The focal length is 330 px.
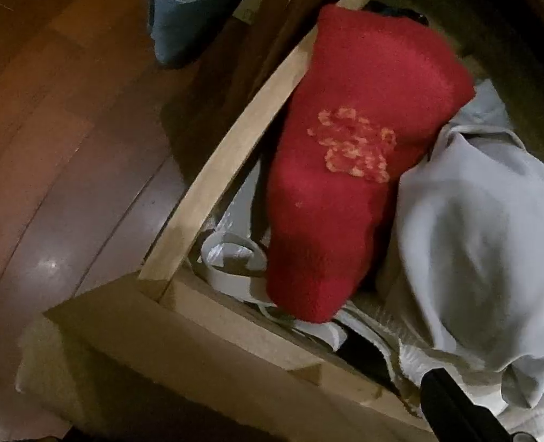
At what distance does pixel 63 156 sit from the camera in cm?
37.3

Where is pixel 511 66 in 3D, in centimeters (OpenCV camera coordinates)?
(18.5, -13.3, 19.0)

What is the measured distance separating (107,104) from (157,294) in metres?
0.401

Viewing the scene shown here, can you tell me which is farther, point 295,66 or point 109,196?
point 109,196

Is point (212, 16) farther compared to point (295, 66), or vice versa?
point (212, 16)

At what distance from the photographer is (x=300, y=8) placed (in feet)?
0.493

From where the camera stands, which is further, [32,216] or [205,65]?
[205,65]

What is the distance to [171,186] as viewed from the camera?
411 mm

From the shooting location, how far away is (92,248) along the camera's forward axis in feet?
1.237

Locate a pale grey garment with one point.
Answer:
(485,253)

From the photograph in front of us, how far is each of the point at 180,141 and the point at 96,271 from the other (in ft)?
0.656

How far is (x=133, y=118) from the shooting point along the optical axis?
0.403 m

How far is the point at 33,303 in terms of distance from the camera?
34.8 cm

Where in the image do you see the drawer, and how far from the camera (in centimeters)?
(227, 157), 10.3 centimeters

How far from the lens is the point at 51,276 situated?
0.358 meters

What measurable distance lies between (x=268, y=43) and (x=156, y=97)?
0.911 ft

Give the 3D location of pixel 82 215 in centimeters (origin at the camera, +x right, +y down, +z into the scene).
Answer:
(-24.2, -1.5, 37.6)

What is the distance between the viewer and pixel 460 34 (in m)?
0.203

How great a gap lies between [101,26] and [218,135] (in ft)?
0.903
